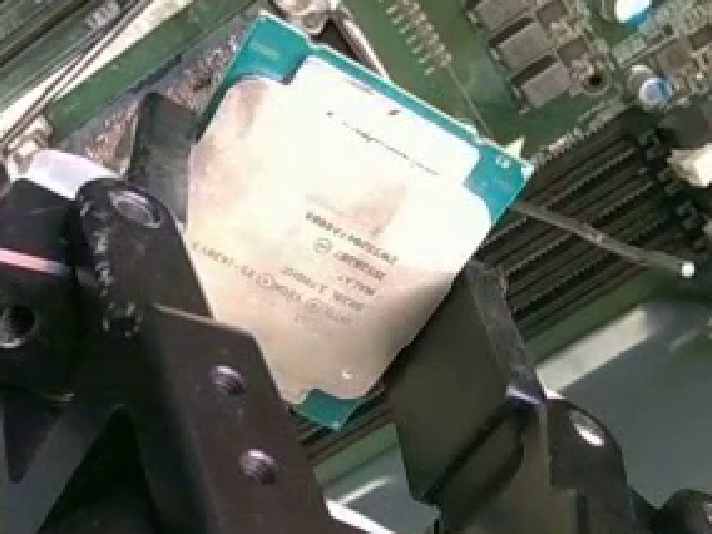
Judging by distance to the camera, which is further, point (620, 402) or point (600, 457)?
point (620, 402)

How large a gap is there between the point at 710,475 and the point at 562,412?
0.312 ft

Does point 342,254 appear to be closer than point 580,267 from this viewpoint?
Yes

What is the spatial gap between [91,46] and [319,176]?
0.309ft

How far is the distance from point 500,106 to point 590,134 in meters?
0.023

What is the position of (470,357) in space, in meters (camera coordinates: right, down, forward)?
(0.016, 0.013, 0.142)

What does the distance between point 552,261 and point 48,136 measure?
0.405ft

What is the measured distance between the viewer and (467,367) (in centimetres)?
14.1

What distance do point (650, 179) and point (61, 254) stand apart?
0.167 m

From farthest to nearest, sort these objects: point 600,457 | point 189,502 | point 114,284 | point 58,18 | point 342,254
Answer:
point 58,18 > point 342,254 > point 600,457 > point 114,284 > point 189,502

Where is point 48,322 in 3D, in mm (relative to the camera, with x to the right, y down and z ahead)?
(-34, 6, 106)

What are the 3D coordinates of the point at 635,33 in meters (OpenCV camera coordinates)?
(0.062, -0.052, 0.230)

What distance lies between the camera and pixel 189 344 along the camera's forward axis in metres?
0.090

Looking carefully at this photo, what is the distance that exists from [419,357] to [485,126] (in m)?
0.096

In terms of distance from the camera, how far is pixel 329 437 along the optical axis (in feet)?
0.862

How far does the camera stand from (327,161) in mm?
140

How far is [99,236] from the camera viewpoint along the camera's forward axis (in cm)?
10.5

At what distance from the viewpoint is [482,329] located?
14.2 centimetres

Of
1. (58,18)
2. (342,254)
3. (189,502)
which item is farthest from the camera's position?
(58,18)

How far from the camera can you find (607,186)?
0.241 m

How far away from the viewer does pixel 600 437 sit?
5.13 inches

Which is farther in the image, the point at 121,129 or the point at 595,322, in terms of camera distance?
the point at 595,322

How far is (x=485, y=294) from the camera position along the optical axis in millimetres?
149
